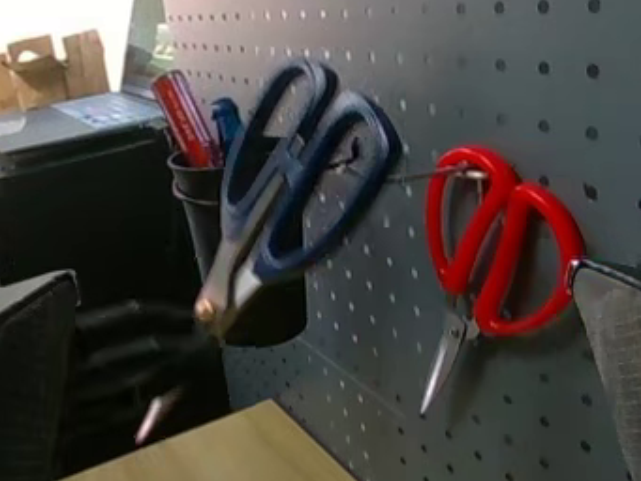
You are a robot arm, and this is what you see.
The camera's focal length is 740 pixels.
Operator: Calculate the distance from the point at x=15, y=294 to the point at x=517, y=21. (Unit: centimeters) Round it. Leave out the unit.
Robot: 27
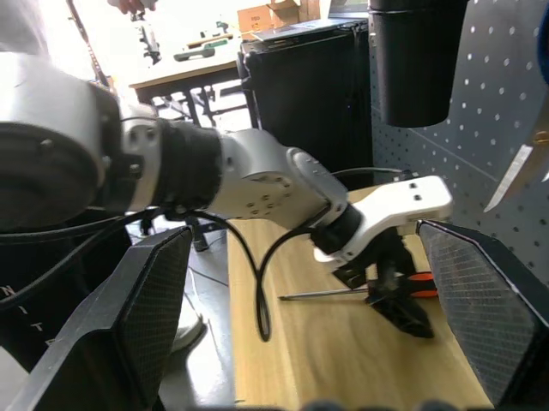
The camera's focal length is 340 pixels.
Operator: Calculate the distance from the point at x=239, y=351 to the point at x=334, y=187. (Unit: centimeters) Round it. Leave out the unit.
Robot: 20
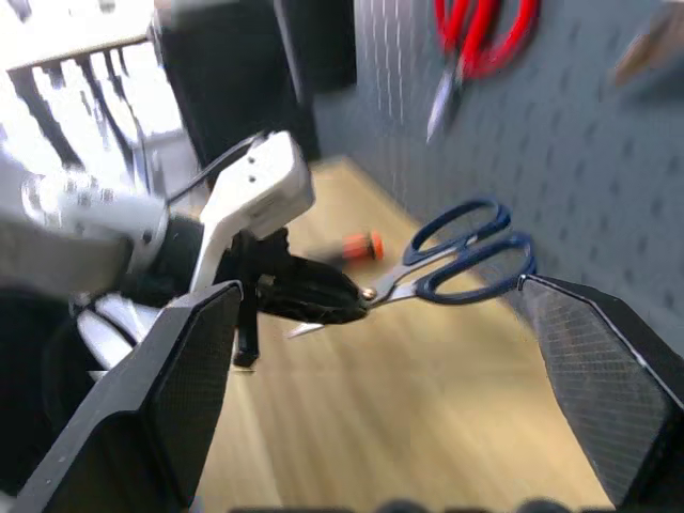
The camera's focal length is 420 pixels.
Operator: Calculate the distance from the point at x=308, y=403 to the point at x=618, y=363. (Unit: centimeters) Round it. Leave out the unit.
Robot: 32
